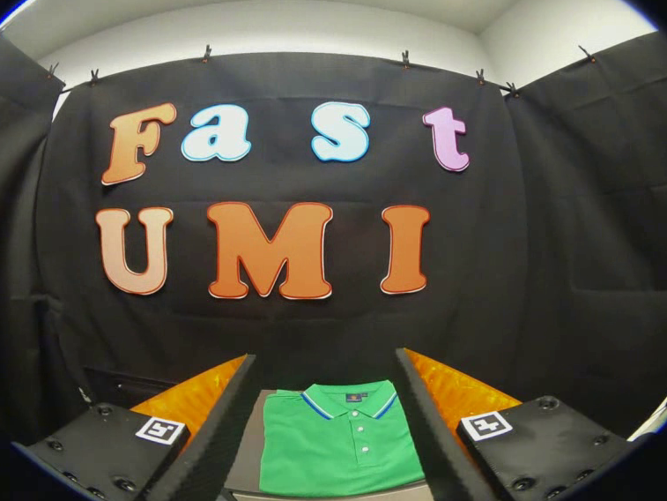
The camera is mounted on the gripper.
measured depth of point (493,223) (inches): 39
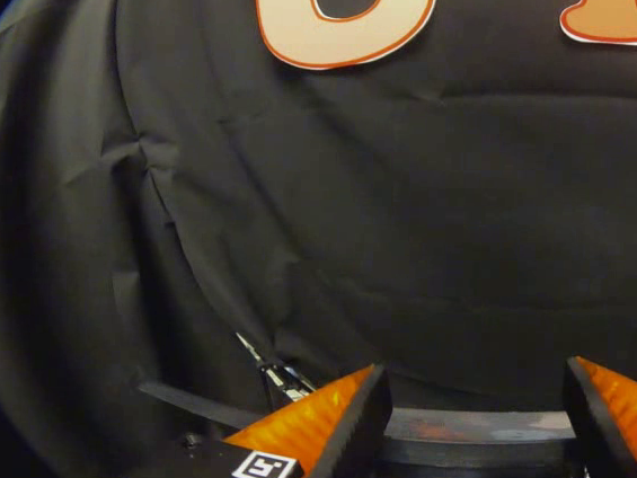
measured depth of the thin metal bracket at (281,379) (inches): 33
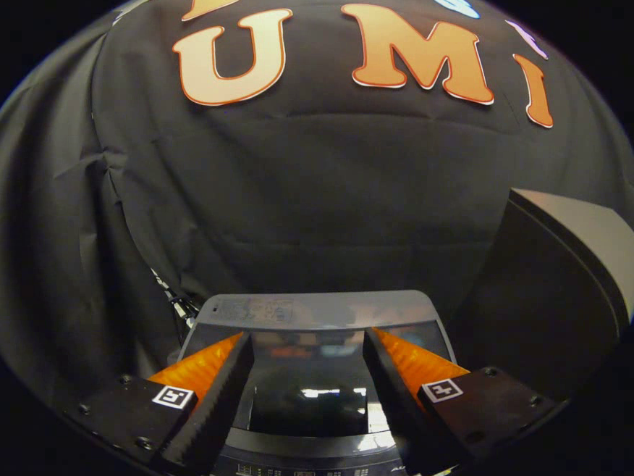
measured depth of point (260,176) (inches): 21
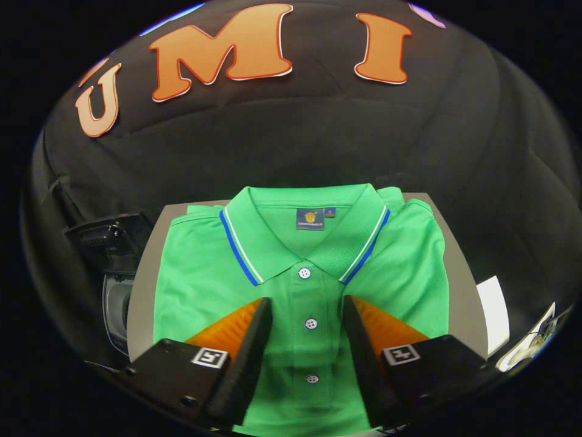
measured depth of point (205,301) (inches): 6
